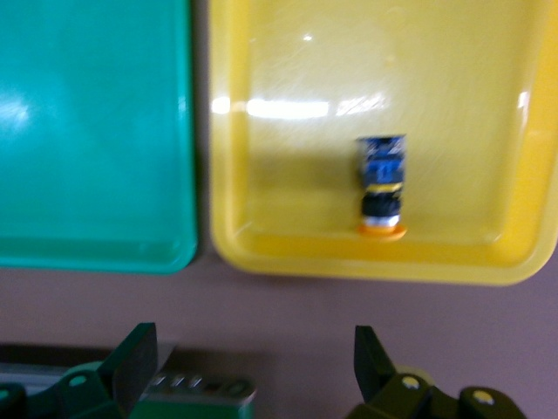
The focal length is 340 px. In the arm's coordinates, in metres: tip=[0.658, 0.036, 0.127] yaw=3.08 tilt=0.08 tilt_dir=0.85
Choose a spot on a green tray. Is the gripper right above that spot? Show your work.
Green tray: at (98, 192)
Going straight down, the gripper lands at: (273, 261)
Gap right in the image ~ -0.155 m
Gap up in the image ~ 0.053 m
Image right, in the arm's axes = (cos(yaw), sin(yaw)) = (cos(3.08), sin(3.08)) = (-0.998, 0.062)
Image up, in the arm's axes = (-sin(yaw), cos(yaw)) = (-0.062, -0.998)
Move = gap right * image right + gap up * image up = -0.155 * (-0.998, 0.062) + 0.053 * (-0.062, -0.998) = (0.151, -0.063) m
Target = tip + move = (0.658, 0.036) + (0.151, -0.063) = (0.809, -0.027) m
Length of the move = sqrt(0.151**2 + (-0.063)**2) = 0.164 m
Lined up (within 0.02 m)? 0.164 >= 0.02, so no
